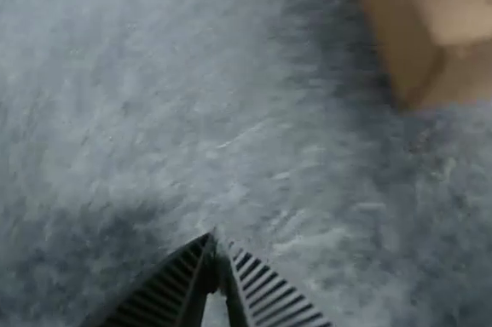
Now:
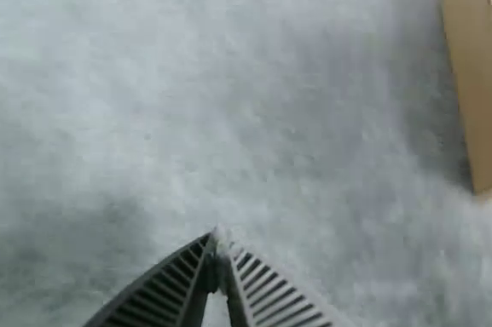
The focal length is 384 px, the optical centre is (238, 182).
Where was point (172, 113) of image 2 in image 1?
[36, 95]
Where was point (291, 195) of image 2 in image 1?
[190, 159]
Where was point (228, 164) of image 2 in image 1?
[112, 141]
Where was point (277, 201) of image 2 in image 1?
[176, 170]
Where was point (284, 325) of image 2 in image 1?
on the gripper
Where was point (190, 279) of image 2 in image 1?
on the gripper
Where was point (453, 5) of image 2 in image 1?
out of view
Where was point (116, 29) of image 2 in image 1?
out of view
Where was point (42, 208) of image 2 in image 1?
out of view
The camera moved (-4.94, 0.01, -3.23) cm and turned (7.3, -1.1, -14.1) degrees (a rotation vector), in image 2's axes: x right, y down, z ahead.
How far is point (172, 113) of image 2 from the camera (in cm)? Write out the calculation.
Match in image 1: (36, 95)
Lens distortion: small
Without the rotation = (36, 95) rotated by (-7.3, 1.1, 14.1) degrees = (71, 102)
Disparity in x = 71 - 172 = -101 px
Pixels from centre = 71 - 238 = -167 px
Depth = (focal length · move right - pixels from centre · move ahead) / disparity = (384 · (-4.94) - (-167) · (-3.23)) / (-101) = (-1896.96 - 539.41) / (-101) = -2436.37 / (-101) = 24.1 cm
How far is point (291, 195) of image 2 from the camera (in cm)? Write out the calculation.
Match in image 1: (190, 159)
Lens distortion: small
Without the rotation = (190, 159) rotated by (-7.3, 1.1, 14.1) degrees = (199, 197)
Disparity in x = 199 - 291 = -92 px
Pixels from centre = 199 - 238 = -39 px
Depth = (focal length · move right - pixels from centre · move ahead) / disparity = (384 · (-4.94) - (-39) · (-3.23)) / (-92) = (-1896.96 - 125.97) / (-92) = -2022.93 / (-92) = 22.0 cm
